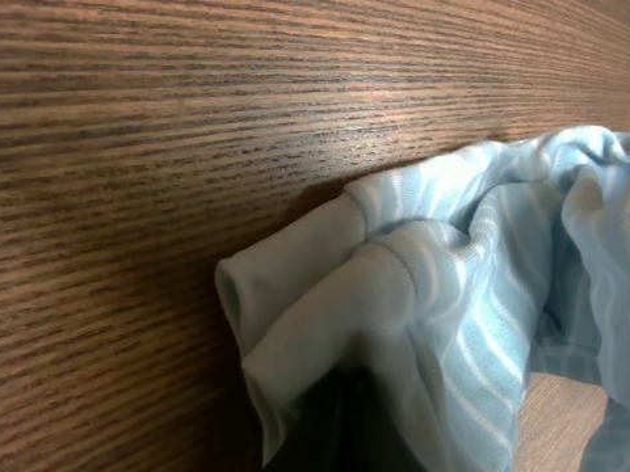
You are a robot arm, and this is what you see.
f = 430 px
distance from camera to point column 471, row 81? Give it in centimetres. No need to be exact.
13
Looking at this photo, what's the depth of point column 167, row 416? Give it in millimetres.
79
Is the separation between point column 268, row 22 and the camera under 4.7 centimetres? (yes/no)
No.
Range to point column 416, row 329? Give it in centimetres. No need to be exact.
10
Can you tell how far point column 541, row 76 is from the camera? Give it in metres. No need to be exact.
0.16
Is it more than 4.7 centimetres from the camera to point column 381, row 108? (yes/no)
Yes.
